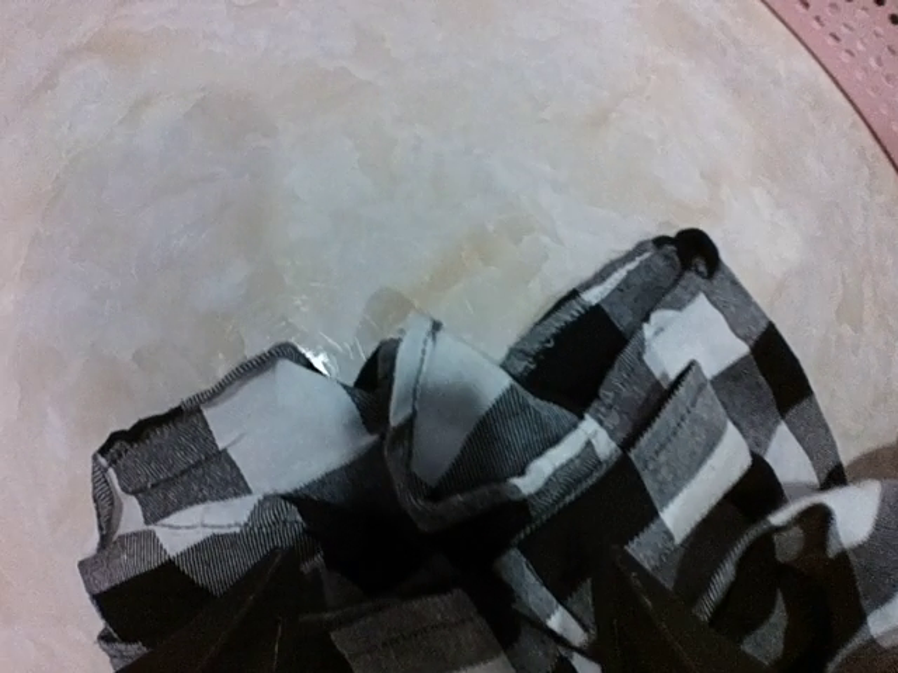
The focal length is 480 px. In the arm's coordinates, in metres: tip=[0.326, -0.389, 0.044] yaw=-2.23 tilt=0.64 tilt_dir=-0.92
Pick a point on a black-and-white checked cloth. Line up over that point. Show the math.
Black-and-white checked cloth: at (650, 424)
Where the gripper would land: (432, 551)
Error right in the image ≈ 0.060 m
Error up in the image ≈ 0.032 m
Image right, in the arm's axes = (cos(yaw), sin(yaw)) = (cos(-2.23), sin(-2.23)) = (-0.612, -0.790)
Image up, in the arm's axes = (-sin(yaw), cos(yaw)) = (0.790, -0.612)
Move = error right × image right + error up × image up = 0.060 × (-0.612, -0.790) + 0.032 × (0.790, -0.612) = (-0.011, -0.067) m
Target = tip + move = (0.326, -0.389) + (-0.011, -0.067) = (0.315, -0.456) m
Length of the move = √((-0.011)² + (-0.067)²) = 0.068 m
Lined up before moving (within 0.02 m)? 0.068 ≥ 0.02, so no
